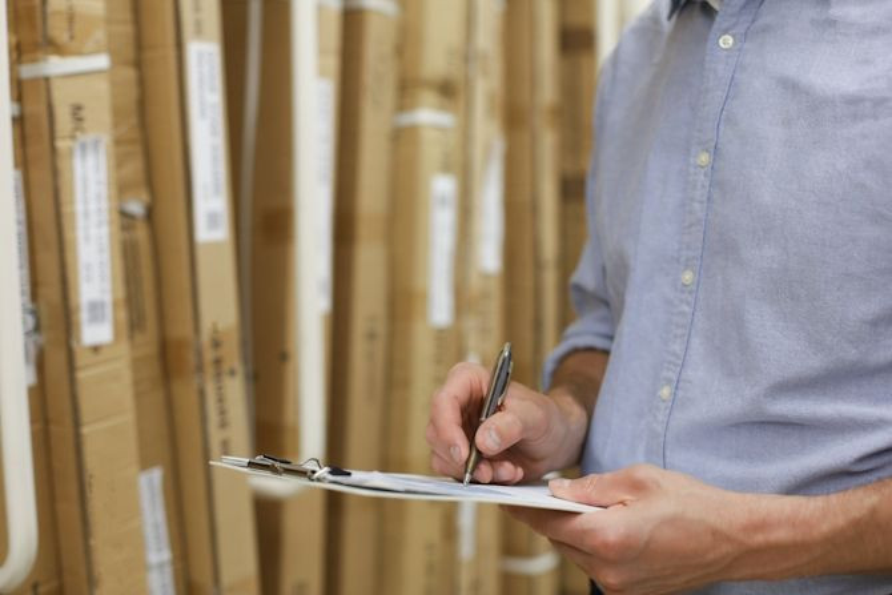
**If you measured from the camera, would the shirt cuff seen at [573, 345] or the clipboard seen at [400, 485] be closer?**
The clipboard, I think.

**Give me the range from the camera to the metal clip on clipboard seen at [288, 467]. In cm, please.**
That's 116.9 cm.

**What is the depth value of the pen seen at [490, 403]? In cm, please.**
Depth: 128.1 cm.

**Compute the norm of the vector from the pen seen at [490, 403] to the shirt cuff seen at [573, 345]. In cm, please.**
My estimate is 26.6 cm.

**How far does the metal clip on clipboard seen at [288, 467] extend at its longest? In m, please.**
Probably 0.107 m.

